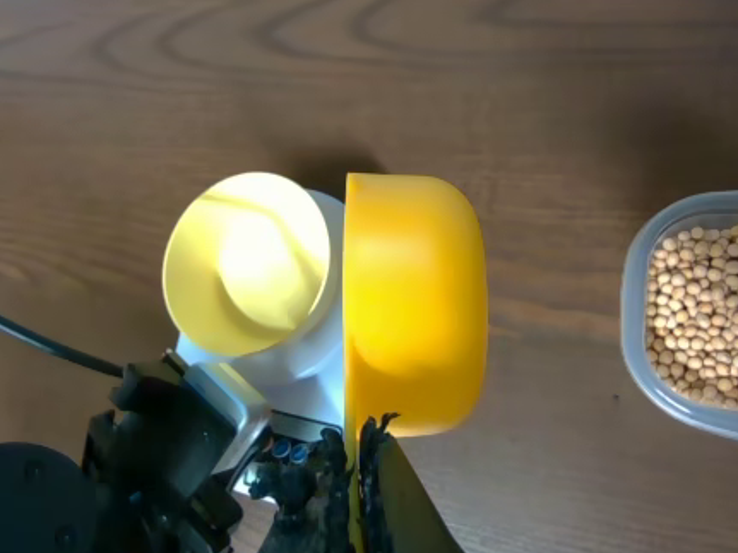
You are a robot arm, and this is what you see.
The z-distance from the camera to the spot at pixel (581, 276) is 37 cm.
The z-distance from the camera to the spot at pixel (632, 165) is 37 cm.
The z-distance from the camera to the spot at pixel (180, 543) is 26 cm.
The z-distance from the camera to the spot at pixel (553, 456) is 34 cm.
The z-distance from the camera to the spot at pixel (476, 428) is 36 cm.
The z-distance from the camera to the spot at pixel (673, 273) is 30 cm.
